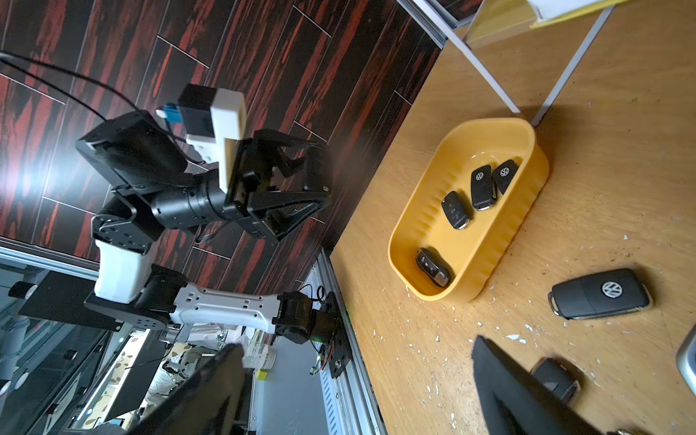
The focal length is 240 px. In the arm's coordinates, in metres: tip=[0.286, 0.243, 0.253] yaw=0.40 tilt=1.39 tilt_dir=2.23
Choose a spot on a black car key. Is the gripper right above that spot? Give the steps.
Black car key: at (605, 293)
Where the gripper would land: (603, 421)
Error right in the picture ≈ 0.054 m
Error up in the picture ≈ 0.076 m
Picture right, in the arm's axes = (cos(yaw), sin(yaw)) = (cos(0.40), sin(0.40)) = (0.921, 0.389)
Picture up, in the arm's axes = (-sin(yaw), cos(yaw)) = (-0.389, 0.921)
Move = error right × picture right + error up × picture up = 0.054 × (0.921, 0.389) + 0.076 × (-0.389, 0.921) = (0.020, 0.091) m
New position = tip + move = (0.286, 0.243) + (0.020, 0.091) = (0.306, 0.334) m
Length of the move = √(0.020² + 0.091²) = 0.093 m
Lined up (within 0.02 m)? 0.093 ≥ 0.02, so no
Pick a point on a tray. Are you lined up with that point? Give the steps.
Tray: at (482, 142)
Where the gripper would land: (603, 421)
Error right in the picture ≈ 0.045 m (measured parallel to the ground, though from here the point appears left of the landing spot)
Error up in the picture ≈ 0.319 m
Picture right, in the arm's axes = (cos(yaw), sin(yaw)) = (cos(0.40), sin(0.40)) = (0.921, 0.389)
Picture up, in the arm's axes = (-sin(yaw), cos(yaw)) = (-0.389, 0.921)
Move = error right × picture right + error up × picture up = 0.045 × (0.921, 0.389) + 0.319 × (-0.389, 0.921) = (-0.083, 0.311) m
New position = tip + move = (0.286, 0.243) + (-0.083, 0.311) = (0.203, 0.554) m
Length of the move = √((-0.083)² + 0.311²) = 0.322 m
Lined up (within 0.02 m)? 0.322 ≥ 0.02, so no
